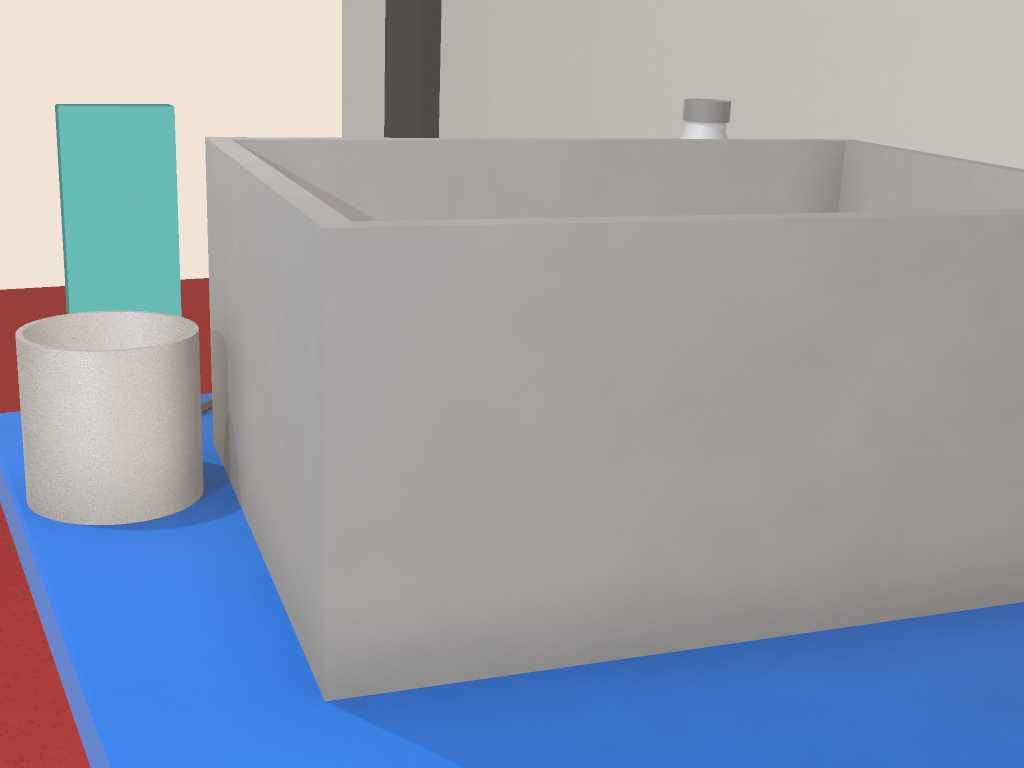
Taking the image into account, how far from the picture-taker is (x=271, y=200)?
1.675 feet

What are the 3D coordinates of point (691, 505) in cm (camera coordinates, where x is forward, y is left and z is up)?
(49.9, -6.8, -4.6)

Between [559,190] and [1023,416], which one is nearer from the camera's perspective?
[1023,416]

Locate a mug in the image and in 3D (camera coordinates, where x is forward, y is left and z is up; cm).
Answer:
[110,416], at (60.4, 18.5, -1.5)

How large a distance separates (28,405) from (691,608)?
0.323 metres

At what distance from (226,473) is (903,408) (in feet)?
1.156

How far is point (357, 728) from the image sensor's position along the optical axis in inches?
17.76

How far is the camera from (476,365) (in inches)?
17.83

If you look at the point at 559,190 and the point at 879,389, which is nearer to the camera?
the point at 879,389

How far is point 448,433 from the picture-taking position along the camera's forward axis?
1.497 feet

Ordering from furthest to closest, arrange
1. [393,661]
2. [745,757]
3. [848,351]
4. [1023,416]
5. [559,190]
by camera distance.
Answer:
[559,190] > [1023,416] > [848,351] > [393,661] > [745,757]

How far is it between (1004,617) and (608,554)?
187mm

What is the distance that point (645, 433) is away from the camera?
48.3 cm

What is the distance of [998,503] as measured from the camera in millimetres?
551

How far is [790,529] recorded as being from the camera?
1.698ft

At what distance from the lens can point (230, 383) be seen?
2.151ft

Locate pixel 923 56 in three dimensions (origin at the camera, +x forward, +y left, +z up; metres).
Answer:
(3.968, -1.246, 0.992)

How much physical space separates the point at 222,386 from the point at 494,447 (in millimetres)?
266
